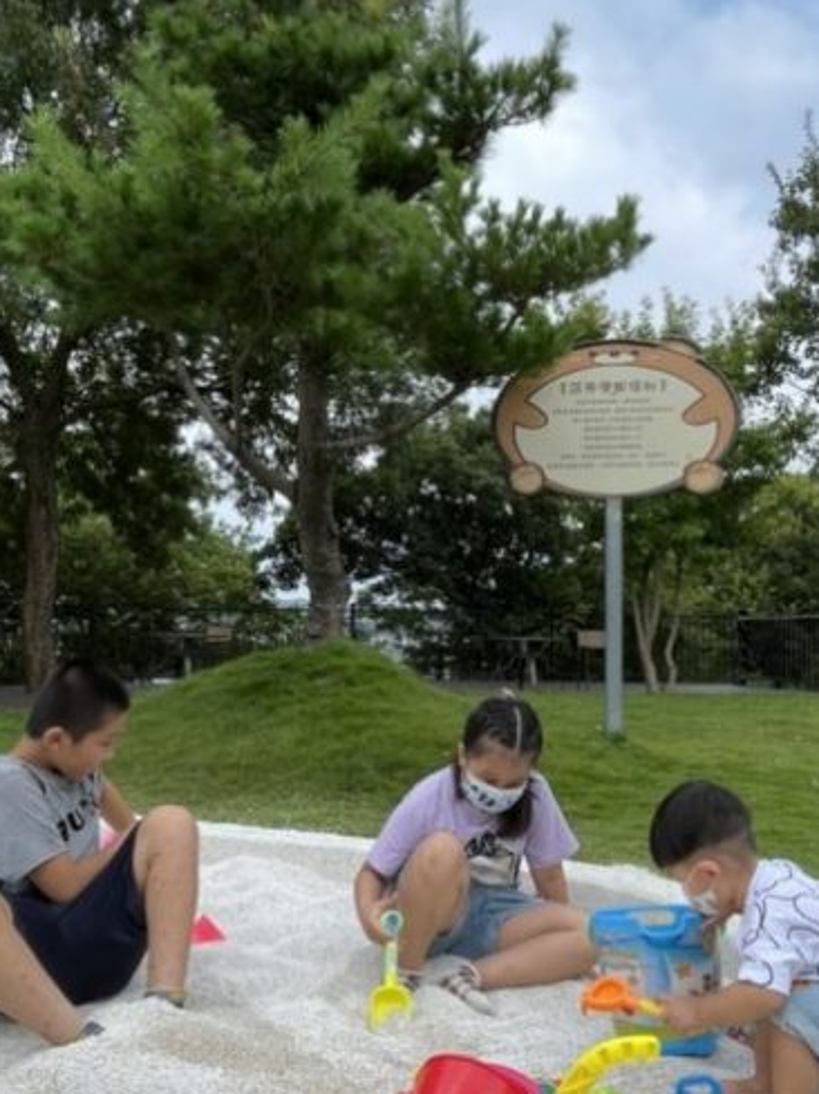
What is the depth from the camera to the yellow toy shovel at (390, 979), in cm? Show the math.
Opposite edges: (397, 910), (379, 1027)
Physical size across the view ≈ 29.3 cm
Size in pixels = sqrt((397 - 379)^2 + (1027 - 910)^2) = 118 px
Focal length ≈ 1110 px
Distance = focal length * physical size / size in pixels = 1110 * 29.3 / 118 = 275.6 cm
